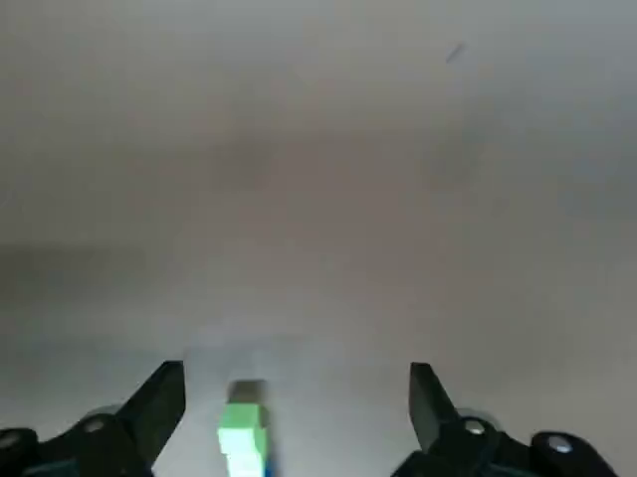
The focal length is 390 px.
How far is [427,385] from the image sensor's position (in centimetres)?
11.9

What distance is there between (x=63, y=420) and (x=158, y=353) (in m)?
0.085

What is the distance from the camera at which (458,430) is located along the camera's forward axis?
0.309ft

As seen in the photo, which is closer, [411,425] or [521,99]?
[521,99]

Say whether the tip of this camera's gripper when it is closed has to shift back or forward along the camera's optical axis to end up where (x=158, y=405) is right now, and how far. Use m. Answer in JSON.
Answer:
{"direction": "back", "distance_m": 0.038}

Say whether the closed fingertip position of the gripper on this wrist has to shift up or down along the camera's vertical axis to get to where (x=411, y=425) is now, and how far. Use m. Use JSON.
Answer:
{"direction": "down", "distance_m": 0.061}

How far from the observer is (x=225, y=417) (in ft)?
0.680

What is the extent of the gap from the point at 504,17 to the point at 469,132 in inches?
1.83

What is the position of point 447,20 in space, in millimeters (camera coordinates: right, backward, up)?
(52, -157, 92)

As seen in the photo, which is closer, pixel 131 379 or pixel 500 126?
pixel 500 126

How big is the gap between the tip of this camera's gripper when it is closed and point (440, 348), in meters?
0.099

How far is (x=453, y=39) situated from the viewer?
15.9cm

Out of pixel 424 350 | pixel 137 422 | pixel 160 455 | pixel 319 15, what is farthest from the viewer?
pixel 160 455

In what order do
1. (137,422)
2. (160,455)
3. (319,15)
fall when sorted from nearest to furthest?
(137,422) → (319,15) → (160,455)

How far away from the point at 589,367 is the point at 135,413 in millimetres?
239

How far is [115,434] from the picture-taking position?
93mm

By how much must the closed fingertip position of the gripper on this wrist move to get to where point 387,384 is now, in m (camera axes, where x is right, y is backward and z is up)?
(0.048, -0.069, -0.032)

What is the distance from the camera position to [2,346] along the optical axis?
22.4cm

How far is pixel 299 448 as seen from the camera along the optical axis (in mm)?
240

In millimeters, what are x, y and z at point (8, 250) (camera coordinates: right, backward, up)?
(-168, -206, -4)

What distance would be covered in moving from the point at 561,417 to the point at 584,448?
0.180 m

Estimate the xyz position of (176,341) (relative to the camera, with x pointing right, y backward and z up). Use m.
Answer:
(-0.081, -0.218, -0.055)

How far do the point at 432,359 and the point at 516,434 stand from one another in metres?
0.079

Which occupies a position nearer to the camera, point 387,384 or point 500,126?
point 500,126

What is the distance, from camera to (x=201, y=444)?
0.784 ft

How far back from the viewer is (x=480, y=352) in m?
0.220

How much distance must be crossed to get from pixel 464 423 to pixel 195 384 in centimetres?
17.3
